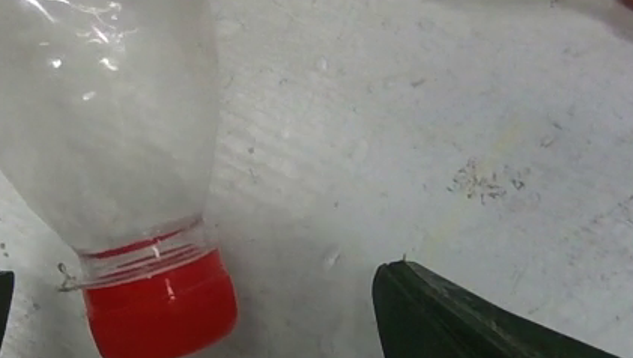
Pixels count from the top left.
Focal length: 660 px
### As seen in the photo, which lies farther from the camera: pixel (539, 316) or pixel (27, 95)?
pixel (539, 316)

### Depth reading at pixel (587, 172)?
approximately 0.184 metres

### How far is pixel (519, 45) from where the picture was taken?
approximately 0.184 metres

### Please estimate how far pixel (587, 172) lies from pixel (576, 48).
approximately 0.033 metres

